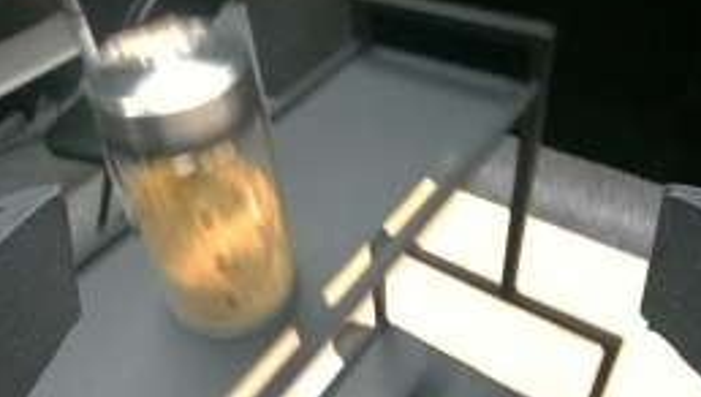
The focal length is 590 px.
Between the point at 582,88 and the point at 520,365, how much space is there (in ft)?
3.344

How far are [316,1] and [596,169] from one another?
0.864m

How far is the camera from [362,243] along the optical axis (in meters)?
0.267

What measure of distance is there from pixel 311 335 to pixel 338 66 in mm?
208

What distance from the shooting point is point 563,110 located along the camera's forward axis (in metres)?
1.464

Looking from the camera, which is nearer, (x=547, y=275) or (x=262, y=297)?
(x=262, y=297)

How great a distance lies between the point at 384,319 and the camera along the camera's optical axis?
0.584 m

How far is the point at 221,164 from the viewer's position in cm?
19.1

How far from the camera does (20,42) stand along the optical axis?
6.128 ft

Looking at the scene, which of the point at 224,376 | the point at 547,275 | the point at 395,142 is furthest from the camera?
the point at 547,275

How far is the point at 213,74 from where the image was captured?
0.596 feet

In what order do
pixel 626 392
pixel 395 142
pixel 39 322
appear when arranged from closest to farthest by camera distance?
1. pixel 39 322
2. pixel 395 142
3. pixel 626 392

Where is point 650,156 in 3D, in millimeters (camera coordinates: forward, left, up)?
(1403, -688, 99)

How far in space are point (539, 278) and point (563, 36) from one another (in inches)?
35.43

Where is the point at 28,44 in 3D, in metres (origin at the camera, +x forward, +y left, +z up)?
(1.887, 1.090, 0.518)

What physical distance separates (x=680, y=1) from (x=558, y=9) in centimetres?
23.8

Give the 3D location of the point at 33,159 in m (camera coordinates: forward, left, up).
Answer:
(2.016, 1.129, 0.139)

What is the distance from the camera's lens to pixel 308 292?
0.248 m

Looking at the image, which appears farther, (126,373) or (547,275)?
(547,275)

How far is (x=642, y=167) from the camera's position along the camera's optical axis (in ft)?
4.706

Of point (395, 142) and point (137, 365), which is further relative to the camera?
point (395, 142)

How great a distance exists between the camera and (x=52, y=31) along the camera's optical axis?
6.325 ft

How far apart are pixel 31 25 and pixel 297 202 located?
83.16 inches
